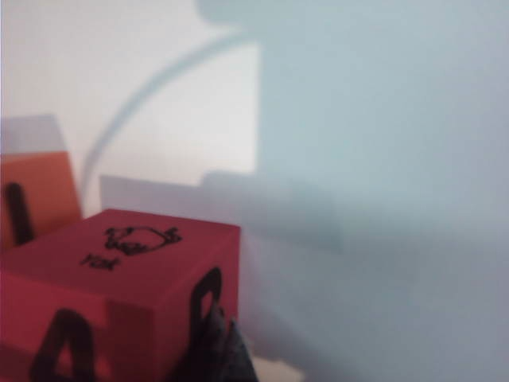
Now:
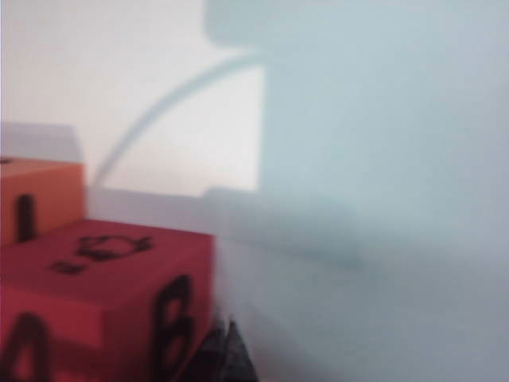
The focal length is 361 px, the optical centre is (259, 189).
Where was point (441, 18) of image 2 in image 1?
out of view
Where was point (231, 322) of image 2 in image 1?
on the gripper
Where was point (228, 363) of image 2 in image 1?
on the gripper
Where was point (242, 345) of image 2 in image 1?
on the gripper
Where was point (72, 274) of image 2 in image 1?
on the gripper
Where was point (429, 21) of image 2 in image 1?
out of view
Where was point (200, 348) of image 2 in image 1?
on the gripper
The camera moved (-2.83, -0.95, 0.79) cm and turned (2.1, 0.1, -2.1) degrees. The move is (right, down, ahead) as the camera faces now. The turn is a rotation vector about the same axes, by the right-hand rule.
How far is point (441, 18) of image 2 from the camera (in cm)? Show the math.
Match in image 1: out of view, so can't triangulate
Depth ≈ 8.9 cm
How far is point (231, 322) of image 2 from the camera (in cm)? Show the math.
Match in image 1: it moves with the camera, so can't triangulate
Depth ≈ 9.4 cm
